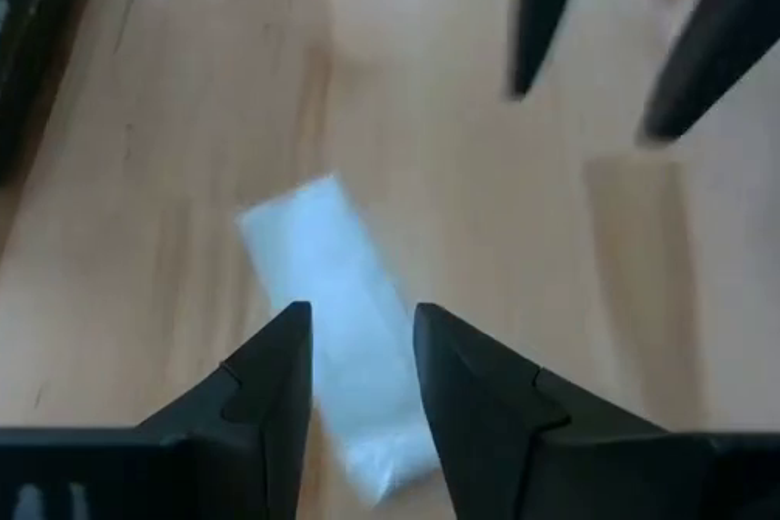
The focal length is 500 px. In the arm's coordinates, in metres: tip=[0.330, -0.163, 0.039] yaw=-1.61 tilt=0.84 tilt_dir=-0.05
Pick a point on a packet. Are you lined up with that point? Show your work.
Packet: pixel (337, 334)
Going straight down, the gripper lands at: (364, 360)
Gap right in the picture ~ -0.006 m
Gap up in the picture ~ 0.007 m
Picture right, in the arm's axes = (cos(yaw), sin(yaw)) = (cos(-1.61), sin(-1.61)) = (-0.039, -0.999)
Picture up, in the arm's axes = (-sin(yaw), cos(yaw)) = (0.999, -0.039)
Move = gap right * picture right + gap up * picture up = -0.006 * (-0.039, -0.999) + 0.007 * (0.999, -0.039) = (0.007, 0.006) m
Goal = tip + move = (0.330, -0.163) + (0.007, 0.006) = (0.337, -0.157) m
Distance to move = sqrt(0.007**2 + 0.006**2) = 0.009 m
Lined up (within 0.02 m)? 0.009 < 0.02, so yes
